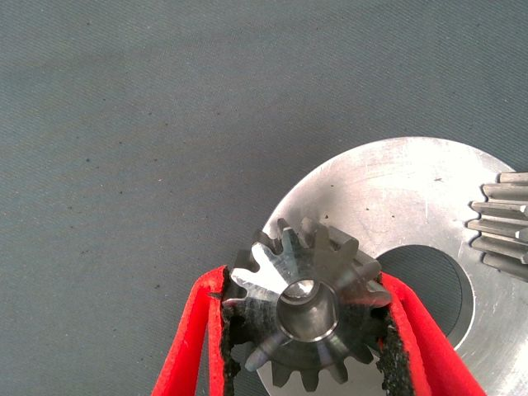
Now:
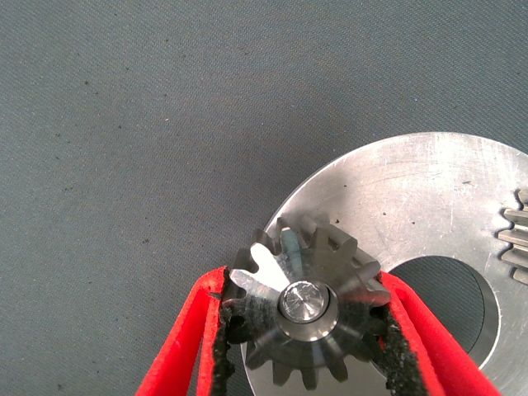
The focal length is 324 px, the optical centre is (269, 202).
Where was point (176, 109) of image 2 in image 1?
[172, 161]
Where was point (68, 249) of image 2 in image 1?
[97, 296]
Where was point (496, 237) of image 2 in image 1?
[466, 226]
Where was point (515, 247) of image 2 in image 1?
[483, 234]
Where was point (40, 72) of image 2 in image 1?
[53, 148]
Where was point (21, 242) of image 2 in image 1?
[55, 295]
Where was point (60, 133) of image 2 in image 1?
[76, 197]
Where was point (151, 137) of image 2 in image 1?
[154, 188]
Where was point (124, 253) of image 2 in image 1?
[145, 292]
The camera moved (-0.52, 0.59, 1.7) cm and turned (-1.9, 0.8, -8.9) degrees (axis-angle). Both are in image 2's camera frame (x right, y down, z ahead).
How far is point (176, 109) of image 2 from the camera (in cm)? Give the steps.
Same point in image 1: (172, 161)
Lens distortion: small
Corrected for the turn = (172, 161) rotated by (1.9, -0.8, 8.9) degrees = (175, 135)
Shift in y = 135 - 109 = 26 px
Pixels from centre = 135 - 202 = -67 px
Depth = (focal length · move down - pixels from centre · move ahead) / shift = (324 · 0.59 - (-67) · 1.7) / 26 = (191.16 - (-113.9)) / 26 = 305.06 / 26 = 11.7 cm
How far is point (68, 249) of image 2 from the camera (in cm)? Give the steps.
Same point in image 1: (97, 296)
Lens distortion: small
Corrected for the turn = (97, 296) rotated by (1.9, -0.8, 8.9) degrees = (81, 257)
Shift in x = 81 - 68 = 13 px
Pixels from centre = 81 - 269 = -188 px
Depth = (focal length · move right - pixels from centre · move ahead) / shift = (324 · (-0.52) - (-188) · 1.7) / 13 = (-168.48 - (-319.6)) / 13 = 151.12 / 13 = 11.6 cm
